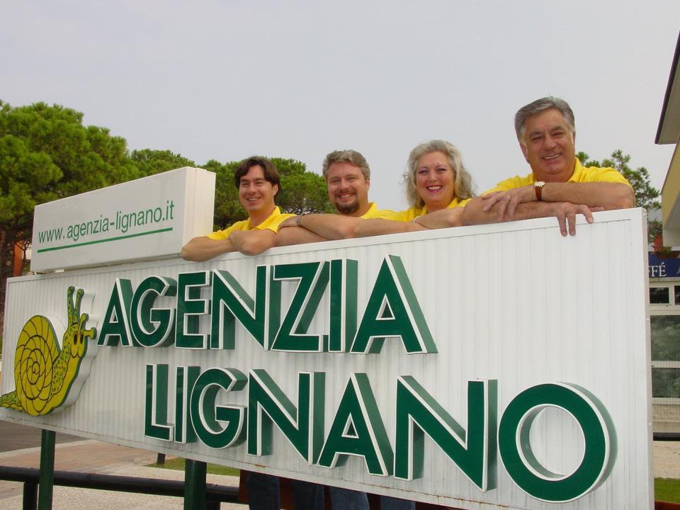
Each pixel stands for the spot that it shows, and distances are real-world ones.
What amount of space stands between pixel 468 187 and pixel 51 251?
2.95 meters

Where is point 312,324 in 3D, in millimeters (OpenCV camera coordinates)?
(-116, 287, 2903)

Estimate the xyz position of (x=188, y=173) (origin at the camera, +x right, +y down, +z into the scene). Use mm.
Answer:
(-766, -411, 3542)

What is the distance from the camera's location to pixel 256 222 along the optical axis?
3.58 m

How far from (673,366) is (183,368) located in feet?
45.6

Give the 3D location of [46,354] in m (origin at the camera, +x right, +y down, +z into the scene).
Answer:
(-1.89, 0.64, 4.49)

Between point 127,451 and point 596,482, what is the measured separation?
31.8 feet

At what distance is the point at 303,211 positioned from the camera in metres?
33.0

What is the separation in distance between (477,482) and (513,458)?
0.16 metres

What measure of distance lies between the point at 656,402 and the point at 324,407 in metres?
14.1

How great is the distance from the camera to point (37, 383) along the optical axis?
4553 mm

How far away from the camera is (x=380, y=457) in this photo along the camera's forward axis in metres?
2.56

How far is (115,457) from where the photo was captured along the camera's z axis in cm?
994

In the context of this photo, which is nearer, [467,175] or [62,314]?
[467,175]

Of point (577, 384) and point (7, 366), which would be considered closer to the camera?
point (577, 384)

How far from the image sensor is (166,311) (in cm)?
360

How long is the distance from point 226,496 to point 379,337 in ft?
7.41

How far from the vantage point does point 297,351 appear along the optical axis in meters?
2.91

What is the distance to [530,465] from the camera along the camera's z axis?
7.11ft

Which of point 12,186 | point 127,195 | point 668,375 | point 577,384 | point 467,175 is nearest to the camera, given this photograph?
point 577,384

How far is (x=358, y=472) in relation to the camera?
2.70 meters

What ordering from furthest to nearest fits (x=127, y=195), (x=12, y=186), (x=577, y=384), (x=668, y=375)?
1. (x=12, y=186)
2. (x=668, y=375)
3. (x=127, y=195)
4. (x=577, y=384)

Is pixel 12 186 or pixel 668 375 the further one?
pixel 12 186
